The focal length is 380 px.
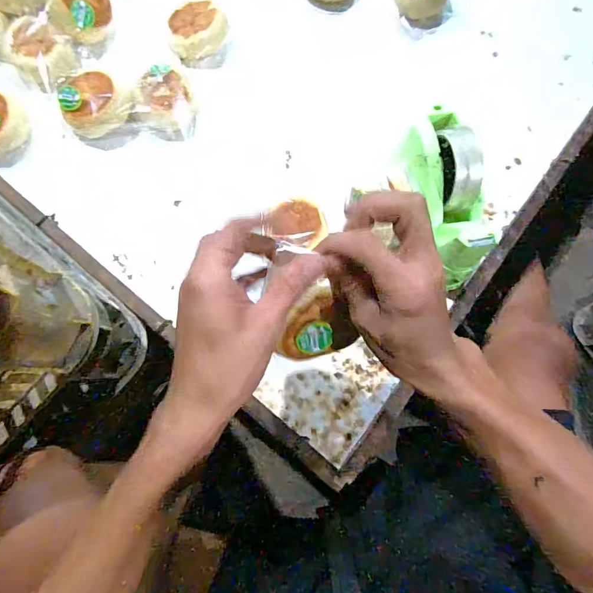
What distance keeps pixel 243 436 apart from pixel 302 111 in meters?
0.450

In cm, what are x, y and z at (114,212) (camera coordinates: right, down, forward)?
(-24.5, -11.3, 49.3)

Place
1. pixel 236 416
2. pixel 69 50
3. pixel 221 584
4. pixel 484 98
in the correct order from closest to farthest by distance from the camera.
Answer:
1. pixel 221 584
2. pixel 236 416
3. pixel 69 50
4. pixel 484 98

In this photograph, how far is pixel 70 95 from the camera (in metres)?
0.465

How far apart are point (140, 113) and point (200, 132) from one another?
3.20 inches

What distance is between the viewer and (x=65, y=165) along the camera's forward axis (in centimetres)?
50.2

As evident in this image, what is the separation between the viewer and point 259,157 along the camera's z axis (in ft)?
1.724

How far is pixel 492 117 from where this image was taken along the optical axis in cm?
57.5

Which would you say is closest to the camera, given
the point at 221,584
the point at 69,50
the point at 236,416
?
the point at 221,584

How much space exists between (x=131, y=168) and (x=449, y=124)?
1.345 feet

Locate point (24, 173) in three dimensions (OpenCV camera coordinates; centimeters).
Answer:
(-36.6, -16.6, 48.5)

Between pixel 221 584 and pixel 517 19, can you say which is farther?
pixel 517 19

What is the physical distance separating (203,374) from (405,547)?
0.300 m

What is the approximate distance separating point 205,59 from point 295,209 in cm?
28.3

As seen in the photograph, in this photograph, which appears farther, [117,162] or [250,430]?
[117,162]

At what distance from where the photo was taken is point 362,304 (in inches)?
10.21

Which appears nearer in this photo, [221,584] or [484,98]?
[221,584]

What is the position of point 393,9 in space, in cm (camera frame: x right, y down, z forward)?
(15.2, -45.4, 58.7)

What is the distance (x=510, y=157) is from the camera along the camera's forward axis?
553 mm

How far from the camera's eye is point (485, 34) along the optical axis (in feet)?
1.958

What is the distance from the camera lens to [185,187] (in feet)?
1.657

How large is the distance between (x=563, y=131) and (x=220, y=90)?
1.652 feet

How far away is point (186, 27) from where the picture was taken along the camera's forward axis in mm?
522
